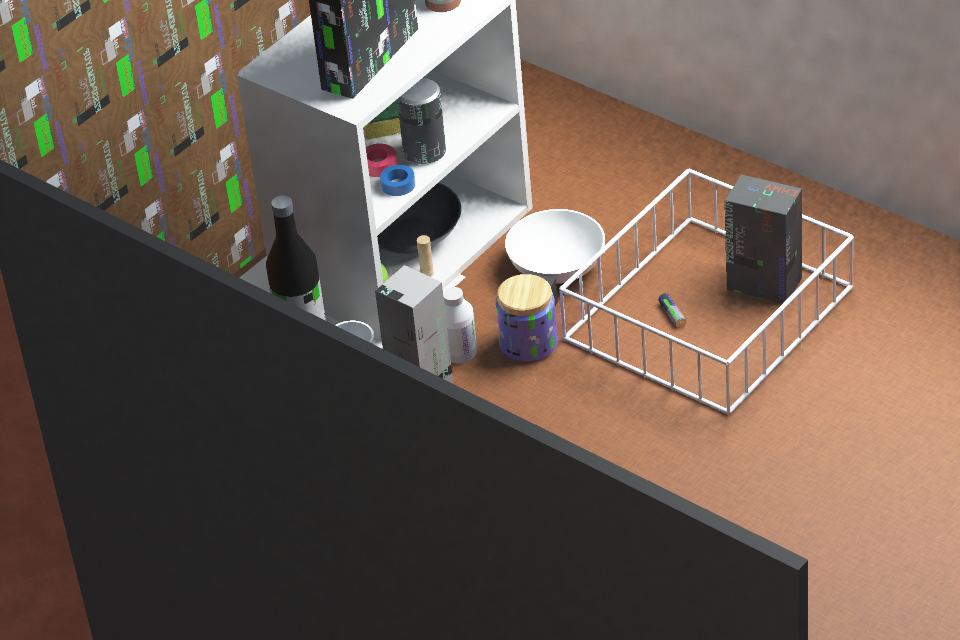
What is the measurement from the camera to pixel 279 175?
425.0cm

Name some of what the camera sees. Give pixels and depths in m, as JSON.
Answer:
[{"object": "can", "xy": [422, 123], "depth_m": 4.247}]

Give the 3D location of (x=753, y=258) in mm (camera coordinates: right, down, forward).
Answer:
(416, -94, 4297)

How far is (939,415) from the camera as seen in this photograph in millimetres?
4123

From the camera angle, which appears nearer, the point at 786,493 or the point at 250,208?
the point at 786,493

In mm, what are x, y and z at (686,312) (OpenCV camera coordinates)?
(317, -12, 4333)

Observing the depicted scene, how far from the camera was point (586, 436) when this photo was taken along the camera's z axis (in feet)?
13.60

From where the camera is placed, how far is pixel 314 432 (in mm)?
3745

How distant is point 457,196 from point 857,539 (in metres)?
0.93

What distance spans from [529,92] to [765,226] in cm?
68.3

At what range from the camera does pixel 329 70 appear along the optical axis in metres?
4.09

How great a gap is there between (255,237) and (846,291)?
1215 millimetres

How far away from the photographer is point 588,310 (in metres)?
4.22

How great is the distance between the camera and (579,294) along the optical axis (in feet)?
14.38

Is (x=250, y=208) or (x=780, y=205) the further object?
(x=250, y=208)

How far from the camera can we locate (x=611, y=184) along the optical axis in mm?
4580

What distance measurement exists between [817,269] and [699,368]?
0.25m

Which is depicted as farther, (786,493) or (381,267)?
(381,267)
